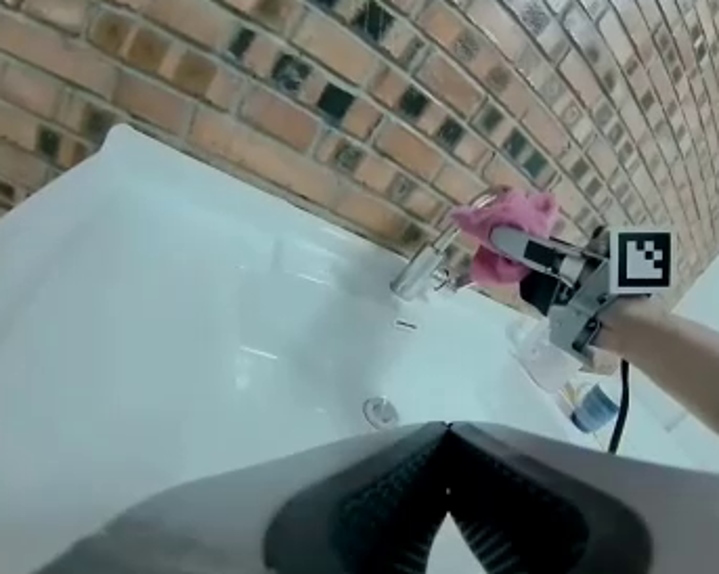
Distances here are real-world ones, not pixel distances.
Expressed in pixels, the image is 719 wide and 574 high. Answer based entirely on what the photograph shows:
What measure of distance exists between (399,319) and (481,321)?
0.749 feet

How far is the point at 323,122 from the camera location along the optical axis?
1.411ft

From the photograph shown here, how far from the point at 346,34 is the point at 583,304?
44.4 centimetres

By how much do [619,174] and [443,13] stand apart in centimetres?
55.1

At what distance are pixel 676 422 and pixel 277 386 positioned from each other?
5.065ft

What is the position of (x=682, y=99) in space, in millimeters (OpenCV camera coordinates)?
(754, -452, 431)

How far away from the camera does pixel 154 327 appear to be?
0.350 metres

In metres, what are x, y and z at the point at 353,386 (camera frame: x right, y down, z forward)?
(-0.012, 0.146, 0.463)

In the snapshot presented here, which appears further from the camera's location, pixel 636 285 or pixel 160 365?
pixel 160 365

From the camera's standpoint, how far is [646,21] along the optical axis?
0.327 metres

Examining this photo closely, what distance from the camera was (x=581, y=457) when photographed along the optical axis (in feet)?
0.211

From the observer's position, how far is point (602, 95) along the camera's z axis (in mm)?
428

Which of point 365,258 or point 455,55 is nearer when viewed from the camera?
point 455,55

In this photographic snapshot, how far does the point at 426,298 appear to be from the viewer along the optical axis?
23.72 inches

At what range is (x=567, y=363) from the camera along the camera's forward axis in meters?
0.556

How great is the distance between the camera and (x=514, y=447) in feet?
0.253

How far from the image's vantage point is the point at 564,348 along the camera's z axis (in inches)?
11.23

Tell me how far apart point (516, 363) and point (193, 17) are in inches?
32.30

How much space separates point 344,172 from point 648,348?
464mm

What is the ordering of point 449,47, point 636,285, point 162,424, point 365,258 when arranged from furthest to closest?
point 365,258 → point 449,47 → point 162,424 → point 636,285

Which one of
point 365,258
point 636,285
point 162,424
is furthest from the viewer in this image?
point 365,258

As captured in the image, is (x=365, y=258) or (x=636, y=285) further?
(x=365, y=258)

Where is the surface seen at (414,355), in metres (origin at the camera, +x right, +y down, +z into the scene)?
(0.091, 0.119, 0.538)
